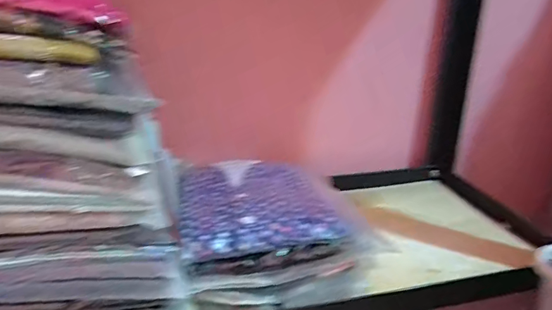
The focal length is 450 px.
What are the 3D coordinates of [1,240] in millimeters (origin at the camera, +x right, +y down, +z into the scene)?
(-288, 90, 473)

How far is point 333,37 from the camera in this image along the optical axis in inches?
44.60

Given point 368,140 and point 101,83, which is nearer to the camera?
point 101,83

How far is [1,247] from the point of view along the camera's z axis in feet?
1.563

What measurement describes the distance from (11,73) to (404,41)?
0.807 metres

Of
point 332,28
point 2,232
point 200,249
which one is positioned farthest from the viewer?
point 332,28

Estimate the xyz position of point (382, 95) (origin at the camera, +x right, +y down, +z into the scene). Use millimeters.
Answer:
(260, -145, 1102)

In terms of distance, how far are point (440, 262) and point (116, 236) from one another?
584 millimetres

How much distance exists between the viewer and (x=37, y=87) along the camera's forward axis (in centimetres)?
45.6

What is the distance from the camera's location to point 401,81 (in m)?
1.055

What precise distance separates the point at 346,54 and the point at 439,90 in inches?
9.83

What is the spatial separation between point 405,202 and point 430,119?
0.204 metres

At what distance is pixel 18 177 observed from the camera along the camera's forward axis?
1.464 feet

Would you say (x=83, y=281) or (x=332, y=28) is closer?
(x=83, y=281)

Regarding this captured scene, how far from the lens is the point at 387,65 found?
3.503ft

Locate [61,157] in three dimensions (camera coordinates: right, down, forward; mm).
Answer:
(-228, 3, 477)

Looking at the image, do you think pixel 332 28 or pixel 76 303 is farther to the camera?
pixel 332 28

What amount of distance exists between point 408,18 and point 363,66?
0.555 ft

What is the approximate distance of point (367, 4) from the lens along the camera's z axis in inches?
41.34

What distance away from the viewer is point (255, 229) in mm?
614

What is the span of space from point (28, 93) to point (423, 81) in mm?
820

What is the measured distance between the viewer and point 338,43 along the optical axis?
1.133m

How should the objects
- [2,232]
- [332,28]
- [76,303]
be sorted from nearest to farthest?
[2,232] → [76,303] → [332,28]
